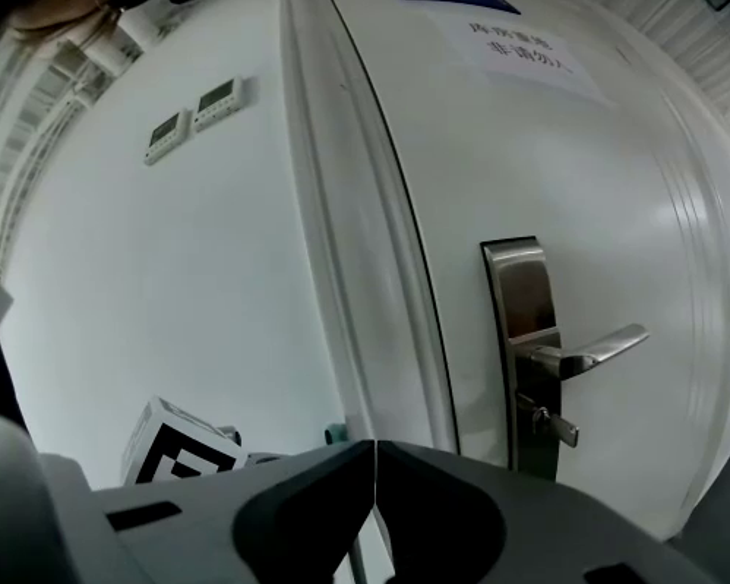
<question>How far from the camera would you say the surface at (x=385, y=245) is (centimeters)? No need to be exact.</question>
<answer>21 centimeters</answer>
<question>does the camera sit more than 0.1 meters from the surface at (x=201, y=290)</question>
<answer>Yes</answer>
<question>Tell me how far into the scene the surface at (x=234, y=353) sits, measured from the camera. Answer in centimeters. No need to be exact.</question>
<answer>23 centimeters</answer>
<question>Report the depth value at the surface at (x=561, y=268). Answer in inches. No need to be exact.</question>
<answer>8 inches</answer>
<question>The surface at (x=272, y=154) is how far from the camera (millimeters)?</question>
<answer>247 millimeters</answer>
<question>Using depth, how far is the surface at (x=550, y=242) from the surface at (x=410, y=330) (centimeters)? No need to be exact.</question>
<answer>19 centimeters</answer>
